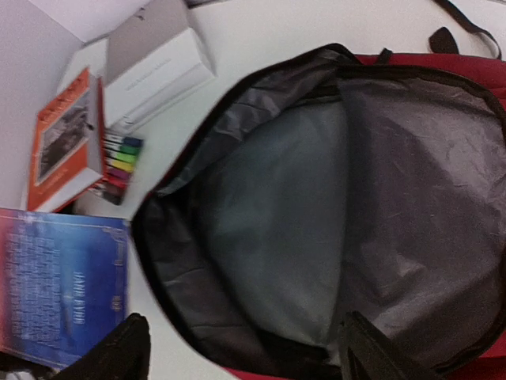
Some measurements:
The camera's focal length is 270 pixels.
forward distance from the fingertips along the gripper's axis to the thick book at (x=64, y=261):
4 in
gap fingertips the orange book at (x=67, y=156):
16 in
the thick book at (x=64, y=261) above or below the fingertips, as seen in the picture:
above
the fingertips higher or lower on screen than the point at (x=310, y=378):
higher
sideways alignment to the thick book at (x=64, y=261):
left 7 in
